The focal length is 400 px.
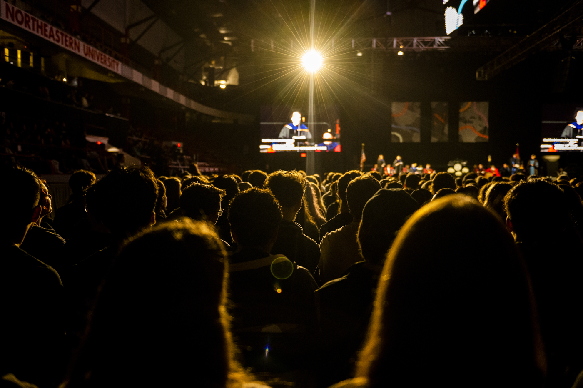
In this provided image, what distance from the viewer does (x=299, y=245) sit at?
2592 mm

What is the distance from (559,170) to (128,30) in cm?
2279

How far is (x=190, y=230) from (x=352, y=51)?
1983 centimetres

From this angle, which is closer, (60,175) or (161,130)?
(60,175)

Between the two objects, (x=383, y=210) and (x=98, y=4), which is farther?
(x=98, y=4)

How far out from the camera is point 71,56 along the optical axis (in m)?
13.9

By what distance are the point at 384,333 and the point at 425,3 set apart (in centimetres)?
2522

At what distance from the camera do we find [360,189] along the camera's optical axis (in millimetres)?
2924

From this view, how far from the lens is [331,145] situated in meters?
23.8

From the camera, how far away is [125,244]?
2.73ft

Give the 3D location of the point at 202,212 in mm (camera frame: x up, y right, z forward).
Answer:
(-126, -620, 2789)

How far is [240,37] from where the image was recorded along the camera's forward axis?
23.6 metres

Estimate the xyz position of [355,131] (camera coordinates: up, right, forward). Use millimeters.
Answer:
(3574, 3693, 23078)

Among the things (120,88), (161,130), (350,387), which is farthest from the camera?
(161,130)

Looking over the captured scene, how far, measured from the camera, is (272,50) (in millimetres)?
22344

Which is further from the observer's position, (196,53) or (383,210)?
(196,53)

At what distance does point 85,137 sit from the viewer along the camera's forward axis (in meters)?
14.0

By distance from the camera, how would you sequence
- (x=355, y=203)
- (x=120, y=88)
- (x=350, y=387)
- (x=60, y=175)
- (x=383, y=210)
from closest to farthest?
(x=350, y=387) → (x=383, y=210) → (x=355, y=203) → (x=60, y=175) → (x=120, y=88)

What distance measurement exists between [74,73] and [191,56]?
11483 mm

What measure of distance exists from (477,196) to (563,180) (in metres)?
1.40

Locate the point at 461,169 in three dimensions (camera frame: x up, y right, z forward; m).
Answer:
(1.25, 8.69, 20.58)

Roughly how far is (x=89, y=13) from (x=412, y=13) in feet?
54.5

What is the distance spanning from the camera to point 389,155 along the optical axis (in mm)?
22422
